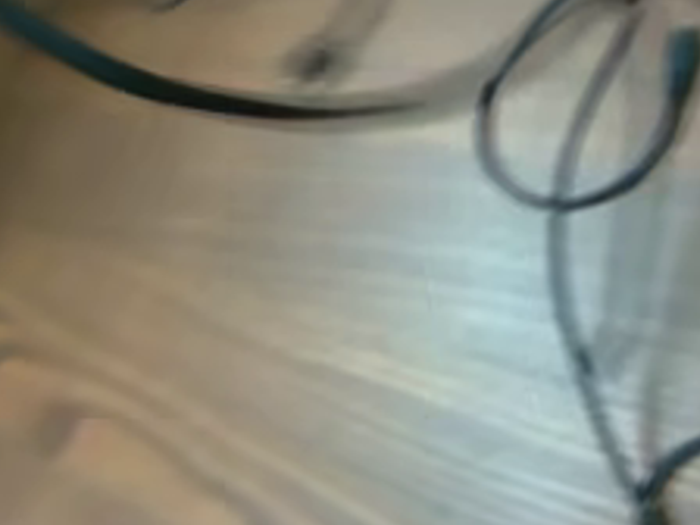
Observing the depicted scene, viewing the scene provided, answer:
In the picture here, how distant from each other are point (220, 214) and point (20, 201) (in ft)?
0.843

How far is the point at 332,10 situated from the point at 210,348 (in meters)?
0.259

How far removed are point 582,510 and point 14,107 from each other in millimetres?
700

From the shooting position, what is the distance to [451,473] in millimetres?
528

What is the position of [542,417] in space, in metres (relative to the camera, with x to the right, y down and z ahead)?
(0.097, 0.076, 0.508)

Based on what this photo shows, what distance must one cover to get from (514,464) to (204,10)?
49.4cm

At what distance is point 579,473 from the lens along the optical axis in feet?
1.590

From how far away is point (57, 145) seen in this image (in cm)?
89.4

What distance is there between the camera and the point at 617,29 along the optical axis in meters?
0.570

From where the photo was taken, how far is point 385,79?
67.1cm

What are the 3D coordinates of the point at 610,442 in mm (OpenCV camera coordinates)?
(124, 84, 480)

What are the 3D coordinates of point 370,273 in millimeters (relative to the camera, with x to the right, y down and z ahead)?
(14, 6, 615)

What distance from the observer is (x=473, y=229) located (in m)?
0.579

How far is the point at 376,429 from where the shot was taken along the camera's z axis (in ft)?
1.866

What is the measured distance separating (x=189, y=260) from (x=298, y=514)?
0.218m

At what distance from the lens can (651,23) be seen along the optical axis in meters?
0.556

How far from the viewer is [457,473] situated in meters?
0.526
